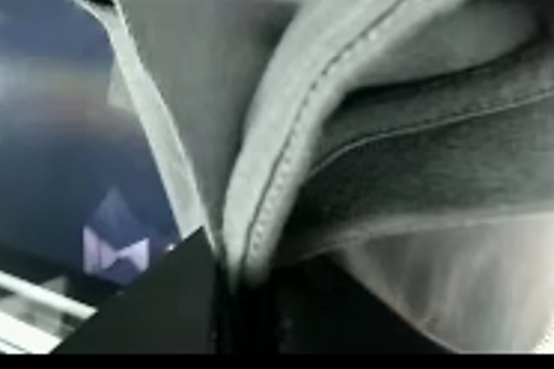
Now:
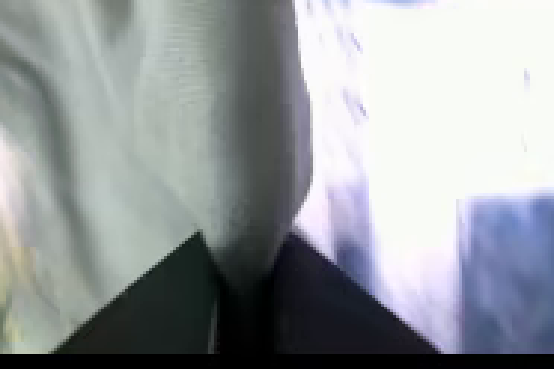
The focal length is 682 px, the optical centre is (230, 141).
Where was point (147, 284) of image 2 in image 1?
on the gripper
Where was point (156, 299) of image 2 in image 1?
on the gripper
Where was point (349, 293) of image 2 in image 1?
on the gripper
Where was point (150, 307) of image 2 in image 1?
on the gripper
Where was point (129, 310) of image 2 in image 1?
on the gripper
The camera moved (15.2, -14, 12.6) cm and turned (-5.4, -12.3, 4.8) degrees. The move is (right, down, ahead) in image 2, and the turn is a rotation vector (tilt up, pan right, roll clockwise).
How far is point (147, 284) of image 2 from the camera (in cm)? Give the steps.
Same point in image 1: it moves with the camera, so can't triangulate
Depth: about 14.3 cm
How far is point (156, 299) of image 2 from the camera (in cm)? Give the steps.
Same point in image 1: it moves with the camera, so can't triangulate
Depth: about 13.6 cm
